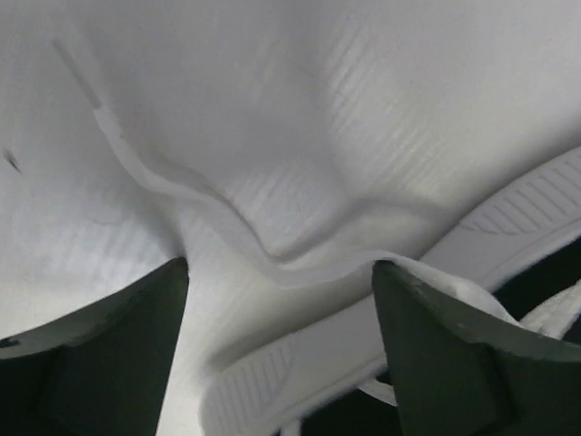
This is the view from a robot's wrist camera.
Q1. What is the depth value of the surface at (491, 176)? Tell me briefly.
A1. Somewhere near 6.0 inches.

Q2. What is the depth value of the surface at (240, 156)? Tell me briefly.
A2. Somewhere near 5.0 inches.

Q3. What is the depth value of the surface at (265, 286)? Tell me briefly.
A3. Somewhere near 6.6 inches.

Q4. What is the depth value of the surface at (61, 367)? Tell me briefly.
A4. Somewhere near 2.6 inches.

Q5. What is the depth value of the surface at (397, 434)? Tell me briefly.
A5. Somewhere near 5.5 inches.

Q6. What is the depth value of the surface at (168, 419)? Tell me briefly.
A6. Somewhere near 8.5 inches.

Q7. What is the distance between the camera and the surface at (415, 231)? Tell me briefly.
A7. Roughly 6.5 inches from the viewpoint.

